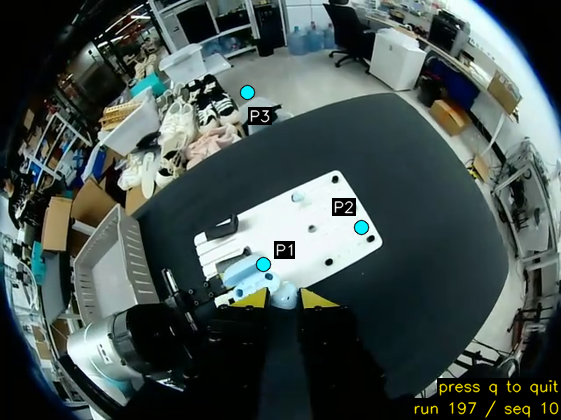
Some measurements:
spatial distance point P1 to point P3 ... 2075 millimetres
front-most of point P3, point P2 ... Point P2
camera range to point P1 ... 171 millimetres
